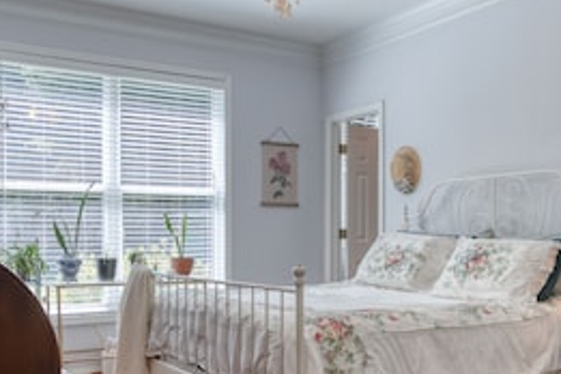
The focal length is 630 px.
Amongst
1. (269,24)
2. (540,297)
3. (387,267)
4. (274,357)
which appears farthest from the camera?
(269,24)

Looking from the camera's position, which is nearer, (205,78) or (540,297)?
(540,297)

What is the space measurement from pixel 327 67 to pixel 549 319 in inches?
130

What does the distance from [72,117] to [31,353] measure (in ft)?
12.6

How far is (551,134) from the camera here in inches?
152

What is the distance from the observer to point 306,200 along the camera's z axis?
5.55m

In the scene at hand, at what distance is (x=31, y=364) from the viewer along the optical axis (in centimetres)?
102

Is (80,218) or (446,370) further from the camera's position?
(80,218)

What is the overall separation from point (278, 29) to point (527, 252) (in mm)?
2835

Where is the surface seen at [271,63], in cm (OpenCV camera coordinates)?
(-8, -104, 549)

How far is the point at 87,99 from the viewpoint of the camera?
4.68 meters

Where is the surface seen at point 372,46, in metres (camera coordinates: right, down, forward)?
(0.74, -1.12, 5.24)

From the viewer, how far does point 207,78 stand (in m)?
5.14

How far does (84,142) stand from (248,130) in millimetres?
1364

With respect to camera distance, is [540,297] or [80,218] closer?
[540,297]

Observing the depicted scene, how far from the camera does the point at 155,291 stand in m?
3.28

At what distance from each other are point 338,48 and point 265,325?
12.0ft

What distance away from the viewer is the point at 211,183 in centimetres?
516

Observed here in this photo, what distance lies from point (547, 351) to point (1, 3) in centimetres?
403

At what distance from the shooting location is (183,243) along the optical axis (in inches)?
196

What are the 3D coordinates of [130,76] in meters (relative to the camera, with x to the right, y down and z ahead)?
(-1.15, -0.82, 4.82)

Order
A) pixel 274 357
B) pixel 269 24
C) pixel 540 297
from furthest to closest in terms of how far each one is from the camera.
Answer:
pixel 269 24, pixel 540 297, pixel 274 357

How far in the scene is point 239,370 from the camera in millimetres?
2522
